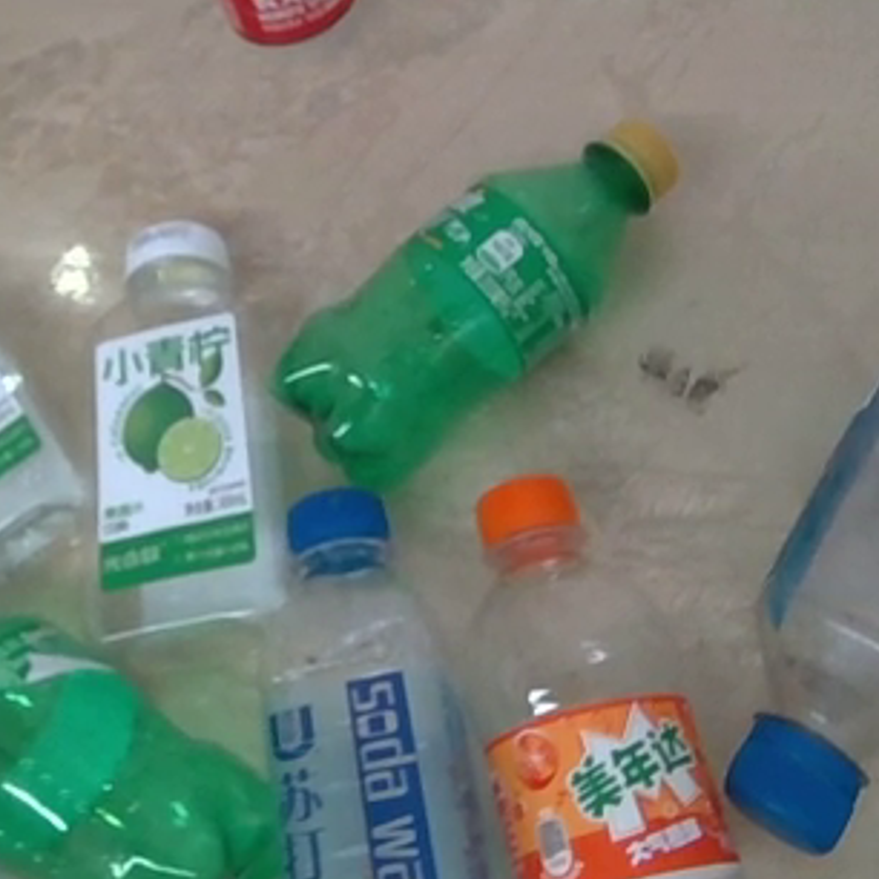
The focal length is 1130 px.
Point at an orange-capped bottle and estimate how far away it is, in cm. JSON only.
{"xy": [598, 739], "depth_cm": 28.4}
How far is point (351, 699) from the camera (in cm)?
30.7
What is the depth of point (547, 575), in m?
0.328
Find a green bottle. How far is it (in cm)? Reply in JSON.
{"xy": [461, 311], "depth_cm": 36.4}
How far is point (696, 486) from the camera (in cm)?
37.2
